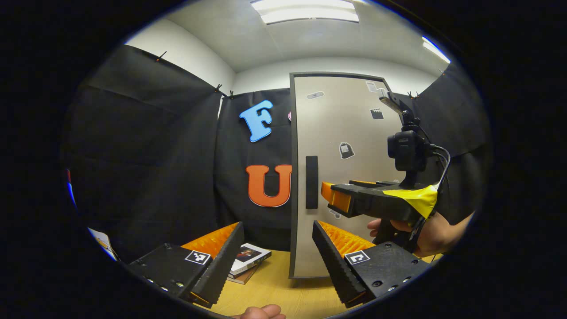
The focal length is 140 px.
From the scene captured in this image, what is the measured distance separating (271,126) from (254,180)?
43.1cm

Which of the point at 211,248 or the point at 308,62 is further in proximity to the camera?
the point at 308,62

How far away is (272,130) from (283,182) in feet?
1.34

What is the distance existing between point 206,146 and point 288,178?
1.862ft

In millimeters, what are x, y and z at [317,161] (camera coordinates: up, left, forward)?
(-2, -84, 330)

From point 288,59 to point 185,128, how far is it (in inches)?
65.28

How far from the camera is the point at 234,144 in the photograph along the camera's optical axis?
938 millimetres

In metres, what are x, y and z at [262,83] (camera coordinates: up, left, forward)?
(1.001, 0.229, 1.383)

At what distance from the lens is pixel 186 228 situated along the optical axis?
0.57m

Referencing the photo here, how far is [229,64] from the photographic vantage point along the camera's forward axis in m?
1.41

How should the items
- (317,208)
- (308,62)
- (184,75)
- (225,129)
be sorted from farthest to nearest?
(308,62) → (225,129) → (184,75) → (317,208)

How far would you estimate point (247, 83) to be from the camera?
144.3 cm

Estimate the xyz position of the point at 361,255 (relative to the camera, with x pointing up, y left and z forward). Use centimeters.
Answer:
(-6.9, -5.1, 6.1)

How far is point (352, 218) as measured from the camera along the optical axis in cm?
31.1

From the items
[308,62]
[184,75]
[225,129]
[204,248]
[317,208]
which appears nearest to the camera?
[204,248]

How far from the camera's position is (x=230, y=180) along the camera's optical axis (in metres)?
0.89

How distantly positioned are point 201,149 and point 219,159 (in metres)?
0.17

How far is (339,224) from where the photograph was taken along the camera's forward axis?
315 millimetres

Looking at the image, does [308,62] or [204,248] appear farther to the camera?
[308,62]

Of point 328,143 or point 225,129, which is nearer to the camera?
point 328,143

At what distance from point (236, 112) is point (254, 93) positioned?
0.767 feet

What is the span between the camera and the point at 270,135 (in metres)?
0.94

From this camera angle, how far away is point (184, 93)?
0.58 m
